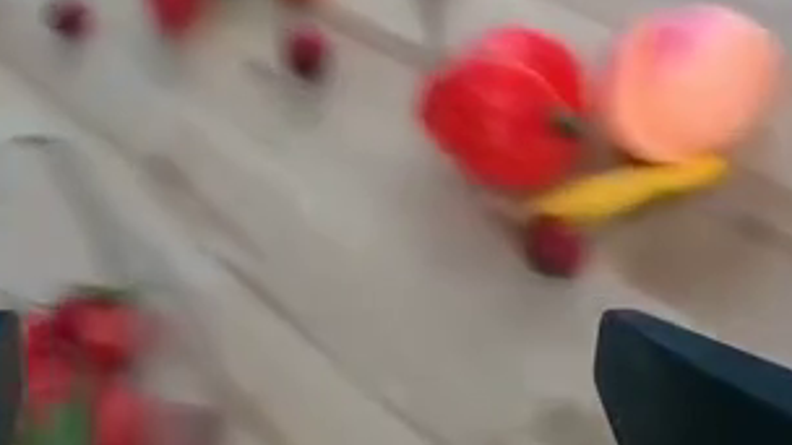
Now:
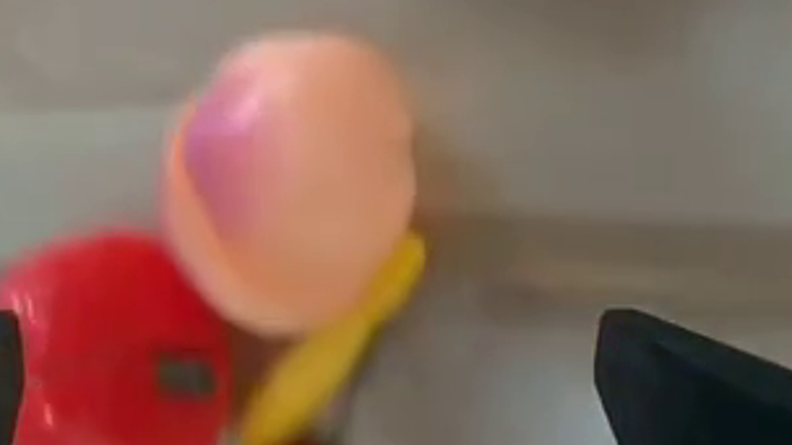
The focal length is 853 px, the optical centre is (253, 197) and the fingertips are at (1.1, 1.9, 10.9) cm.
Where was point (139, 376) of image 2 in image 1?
[544, 115]
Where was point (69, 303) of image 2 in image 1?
[526, 58]
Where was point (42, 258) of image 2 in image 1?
[521, 32]
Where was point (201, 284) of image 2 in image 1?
[607, 98]
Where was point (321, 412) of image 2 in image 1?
[595, 221]
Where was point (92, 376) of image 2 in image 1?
[526, 92]
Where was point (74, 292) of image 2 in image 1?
[531, 55]
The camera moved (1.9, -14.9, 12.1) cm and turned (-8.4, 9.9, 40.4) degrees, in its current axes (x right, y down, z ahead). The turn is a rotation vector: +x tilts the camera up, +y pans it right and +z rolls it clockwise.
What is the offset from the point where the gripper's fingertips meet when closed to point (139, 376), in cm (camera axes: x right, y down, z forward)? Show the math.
Same point in image 1: (544, 115)
Lens distortion: small
Without the rotation = (544, 115) rotated by (8.4, -9.9, -40.4) degrees = (243, -121)
Disparity in y = -121 - 376 = -497 px
Pixels from centre = -121 - 197 = -318 px
Depth = (focal length × move down - pixels from centre × move ahead) / disparity = (853 × (-14.9) - (-318) × 12.1) / (-497) = (-12709.7 - (-3847.8)) / (-497) = -8861.9 / (-497) = 17.8 cm
Right of the camera = (x - centre x) × depth / focal length = (139 - 253) × 17.8 / 853 = -2.4 cm
Down from the camera = (y - centre y) × depth / focal length = (376 - 197) × 17.8 / 853 = 3.7 cm
Offset = (right, down, depth) - fingertips = (-2.4, 3.7, 17.8) - (1.1, 1.9, 10.9) = (-3.5, 1.8, 6.9) cm
Between the fingers? no
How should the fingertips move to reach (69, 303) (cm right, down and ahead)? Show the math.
Same point in image 1: (526, 58)
Lens distortion: small
Without the rotation = (526, 58) rotated by (8.4, -9.9, -40.4) degrees = (192, -158)
Disparity in y = -158 - 303 = -461 px
Pixels from centre = -158 - 197 = -355 px
Depth = (focal length × move down - pixels from centre × move ahead) / disparity = (853 × (-14.9) - (-355) × 12.1) / (-461) = (-12709.7 - (-4295.5)) / (-461) = -8414.2 / (-461) = 18.3 cm
Right of the camera = (x - centre x) × depth / focal length = (69 - 253) × 18.3 / 853 = -3.9 cm
Down from the camera = (y - centre y) × depth / focal length = (303 - 197) × 18.3 / 853 = 2.3 cm
Offset = (right, down, depth) - fingertips = (-3.9, 2.3, 18.3) - (1.1, 1.9, 10.9) = (-5.0, 0.4, 7.4) cm
Between the fingers? no
